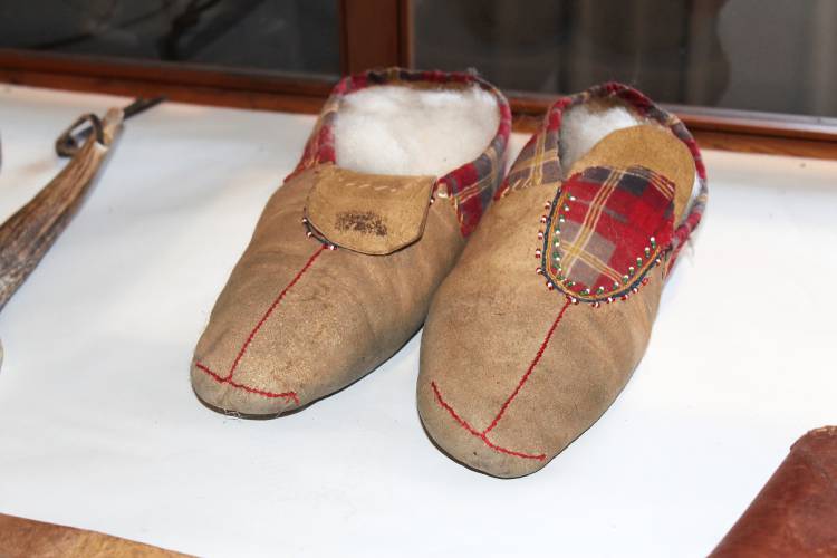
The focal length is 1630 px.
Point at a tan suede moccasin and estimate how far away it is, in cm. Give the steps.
Pixel: (558, 281)
Edge pixels: (468, 465), (652, 104)
Span in pixels = √((652 - 468)² + (465 - 104)²) = 405 px
True span ≈ 20.0 cm
Depth = focal length · true span / span in pixels = 1630 · 20.0 / 405 = 80.5 cm
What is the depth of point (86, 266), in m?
0.94
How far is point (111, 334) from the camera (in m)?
0.88
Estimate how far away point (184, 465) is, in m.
0.78
